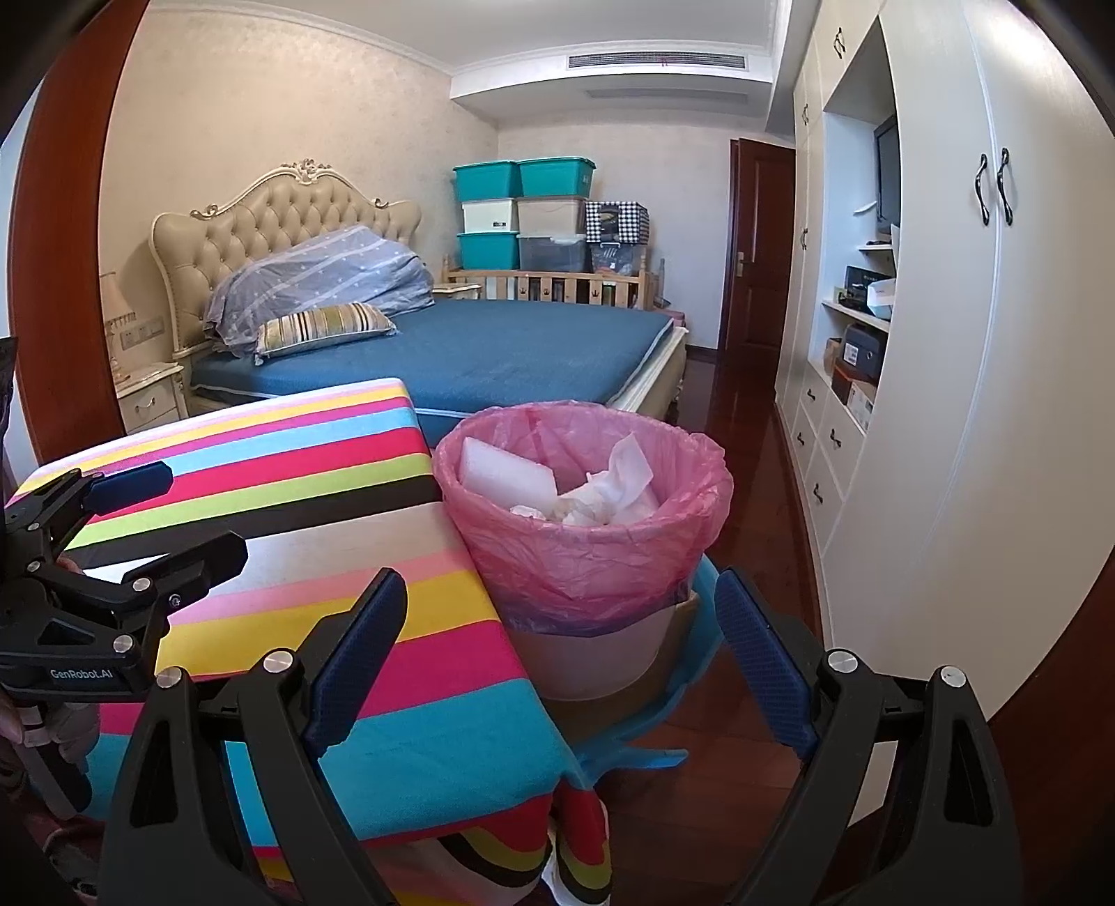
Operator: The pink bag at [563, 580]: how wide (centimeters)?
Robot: 19.2 centimeters
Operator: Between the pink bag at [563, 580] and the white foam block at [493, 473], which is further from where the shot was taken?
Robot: The white foam block
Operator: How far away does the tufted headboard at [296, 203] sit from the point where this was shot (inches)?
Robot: 70.3 inches
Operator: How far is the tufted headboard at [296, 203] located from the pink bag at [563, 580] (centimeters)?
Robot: 266.4 centimeters
